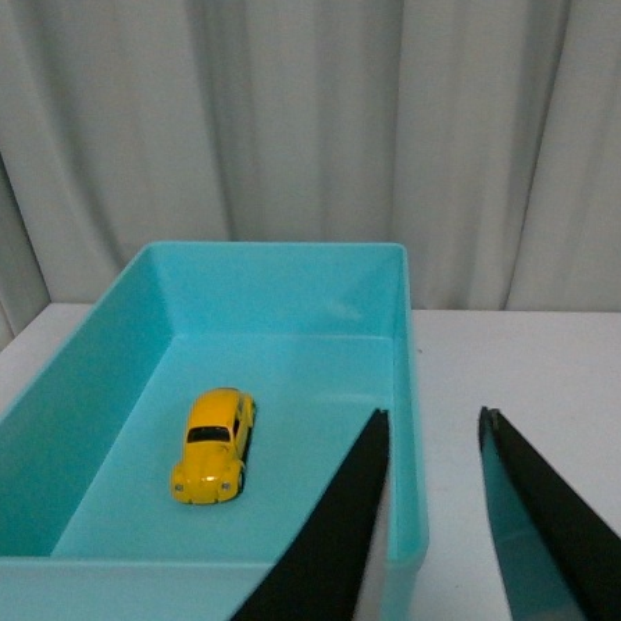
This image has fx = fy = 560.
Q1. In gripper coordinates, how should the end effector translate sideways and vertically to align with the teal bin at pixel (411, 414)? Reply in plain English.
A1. Aligning the claw with the teal bin at pixel (411, 414) in the gripper's frame takes 1.2 cm right and 15.2 cm down.

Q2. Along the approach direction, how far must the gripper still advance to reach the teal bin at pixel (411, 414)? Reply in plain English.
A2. The forward offset of the teal bin at pixel (411, 414) from the gripper's fingertips along the gripper's axis is 16.8 cm.

